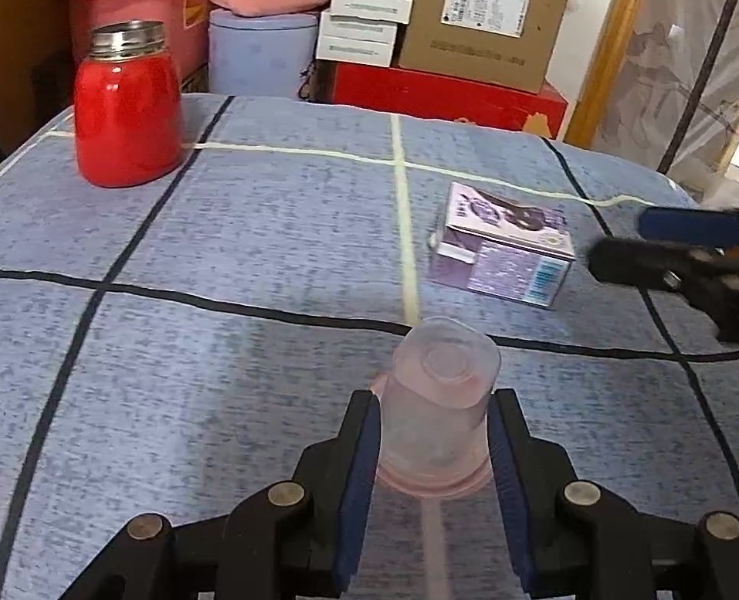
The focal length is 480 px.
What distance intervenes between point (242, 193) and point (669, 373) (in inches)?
10.79

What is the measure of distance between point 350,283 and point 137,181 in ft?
0.550

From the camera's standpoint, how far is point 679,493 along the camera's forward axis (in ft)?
0.540

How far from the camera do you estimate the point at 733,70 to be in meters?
0.931

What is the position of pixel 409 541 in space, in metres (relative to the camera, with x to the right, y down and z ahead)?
(0.011, 0.083, 0.148)

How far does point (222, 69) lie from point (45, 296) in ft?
1.975

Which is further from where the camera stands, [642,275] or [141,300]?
[141,300]

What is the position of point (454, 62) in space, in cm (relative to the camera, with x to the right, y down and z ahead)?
(12.4, -37.2, 66.9)

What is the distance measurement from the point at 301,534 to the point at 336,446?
0.024m

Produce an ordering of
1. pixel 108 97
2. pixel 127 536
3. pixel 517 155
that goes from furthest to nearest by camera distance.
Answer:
pixel 517 155
pixel 108 97
pixel 127 536

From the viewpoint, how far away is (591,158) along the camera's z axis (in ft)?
1.358

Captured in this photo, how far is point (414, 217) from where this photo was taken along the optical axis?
0.293m

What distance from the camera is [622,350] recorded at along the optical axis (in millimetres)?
229

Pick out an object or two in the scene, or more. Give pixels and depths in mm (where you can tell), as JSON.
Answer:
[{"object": "clear pinkish plastic cup", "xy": [437, 396]}, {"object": "red jar", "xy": [126, 110], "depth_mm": 255}, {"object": "blue checked tablecloth", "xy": [209, 357], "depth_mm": 195}]

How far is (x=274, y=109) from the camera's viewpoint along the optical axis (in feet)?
1.287

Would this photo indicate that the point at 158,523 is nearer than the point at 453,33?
Yes

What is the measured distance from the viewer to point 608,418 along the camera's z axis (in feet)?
0.641

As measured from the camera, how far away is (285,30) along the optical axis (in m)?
0.628
